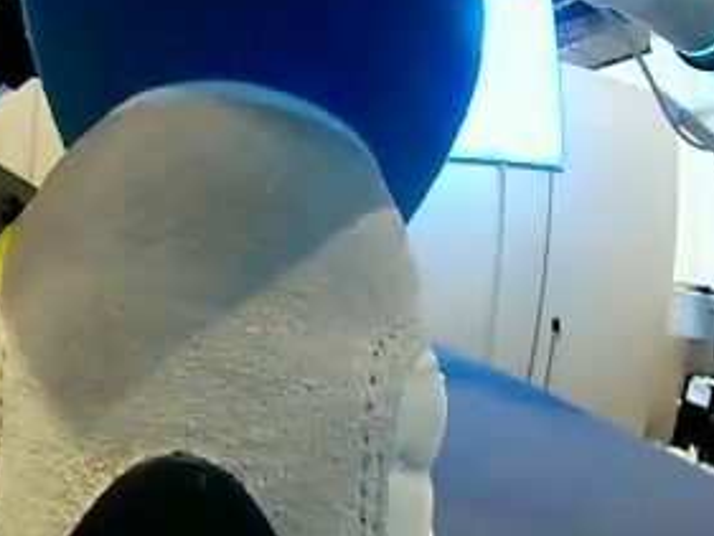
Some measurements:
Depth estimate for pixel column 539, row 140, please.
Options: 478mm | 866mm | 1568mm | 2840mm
1568mm
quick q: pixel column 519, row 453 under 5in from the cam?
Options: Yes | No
No
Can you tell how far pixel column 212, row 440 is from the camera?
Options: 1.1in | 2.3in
2.3in
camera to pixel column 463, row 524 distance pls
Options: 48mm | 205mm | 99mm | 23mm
205mm
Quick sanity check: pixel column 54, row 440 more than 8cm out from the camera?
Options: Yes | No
No
